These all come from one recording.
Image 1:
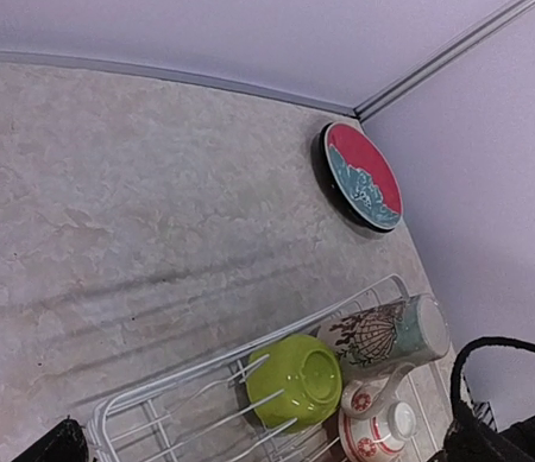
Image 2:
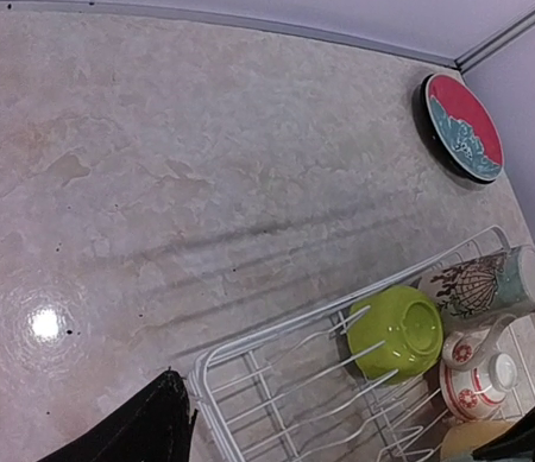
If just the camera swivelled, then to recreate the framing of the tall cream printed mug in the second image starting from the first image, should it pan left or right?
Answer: left
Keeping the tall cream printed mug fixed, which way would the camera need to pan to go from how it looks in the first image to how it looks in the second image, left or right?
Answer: left
